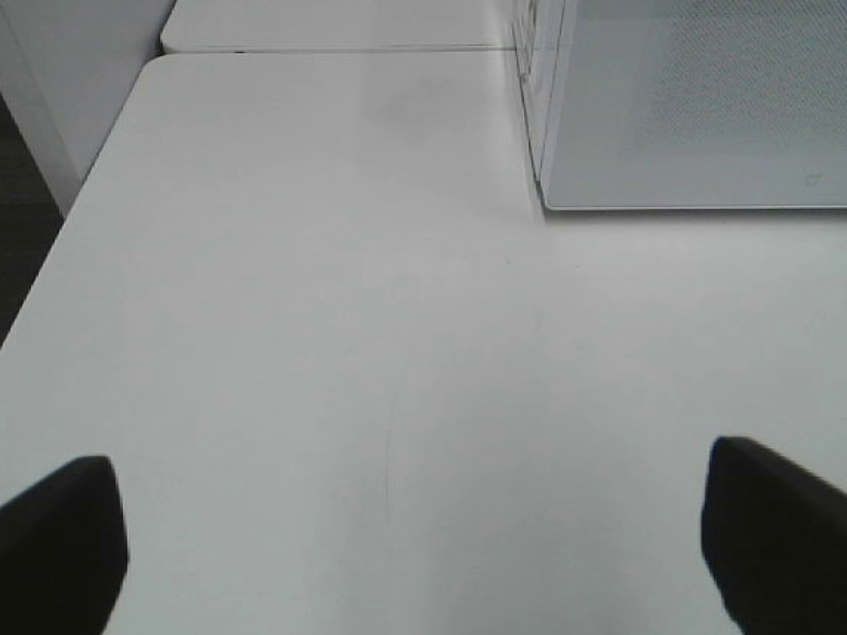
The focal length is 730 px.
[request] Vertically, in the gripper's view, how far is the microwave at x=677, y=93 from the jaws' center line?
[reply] Measured in the wrist cam image, the microwave's vertical distance from the end effector's aim line is 3.2 centimeters up.
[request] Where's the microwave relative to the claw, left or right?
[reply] The side of the gripper that the microwave is on is the right.
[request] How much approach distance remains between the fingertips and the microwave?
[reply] To be level with the microwave, the gripper must still advance 36.5 centimeters.
